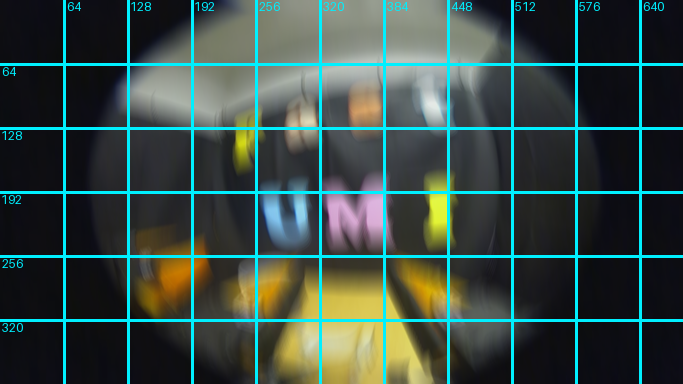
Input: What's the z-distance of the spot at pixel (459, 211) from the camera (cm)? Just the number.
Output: 49.6
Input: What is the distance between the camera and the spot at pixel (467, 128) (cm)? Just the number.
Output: 46.1
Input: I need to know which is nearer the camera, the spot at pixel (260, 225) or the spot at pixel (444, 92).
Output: spot at pixel (444, 92)
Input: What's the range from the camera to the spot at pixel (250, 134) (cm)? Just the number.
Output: 69.5
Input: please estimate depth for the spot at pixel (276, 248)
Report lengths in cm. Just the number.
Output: 68.7
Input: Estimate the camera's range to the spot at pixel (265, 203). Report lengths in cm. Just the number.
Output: 67.8
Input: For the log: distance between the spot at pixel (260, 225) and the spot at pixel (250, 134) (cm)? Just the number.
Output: 47.9
